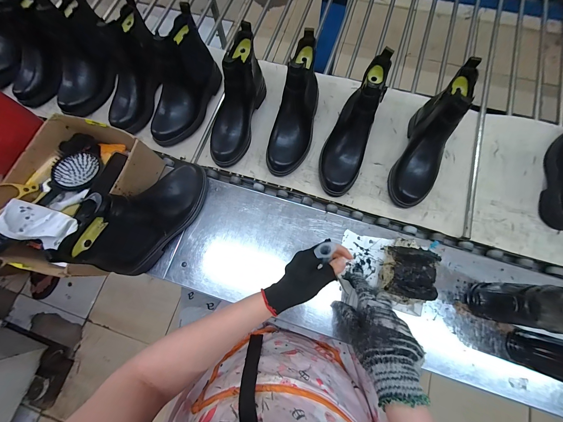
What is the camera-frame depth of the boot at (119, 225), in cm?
44.4
